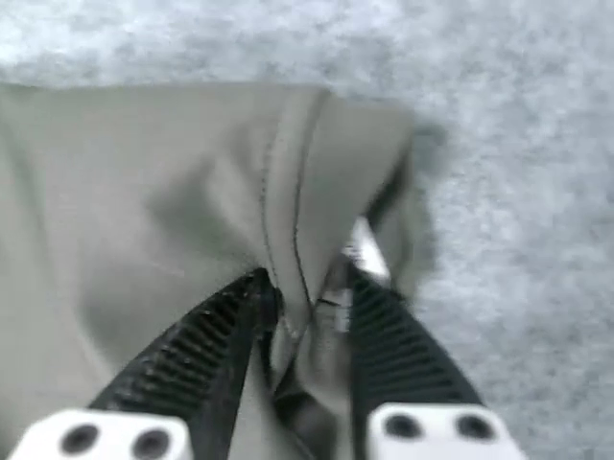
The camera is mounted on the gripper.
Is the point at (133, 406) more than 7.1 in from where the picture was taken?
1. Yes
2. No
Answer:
2
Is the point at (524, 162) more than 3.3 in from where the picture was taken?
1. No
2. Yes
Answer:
2
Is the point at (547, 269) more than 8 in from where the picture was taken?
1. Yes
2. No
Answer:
2
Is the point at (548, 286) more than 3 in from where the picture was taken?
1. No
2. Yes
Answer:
2
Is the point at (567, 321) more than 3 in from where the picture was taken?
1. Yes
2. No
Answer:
1
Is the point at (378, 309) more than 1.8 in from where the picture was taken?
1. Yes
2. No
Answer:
1
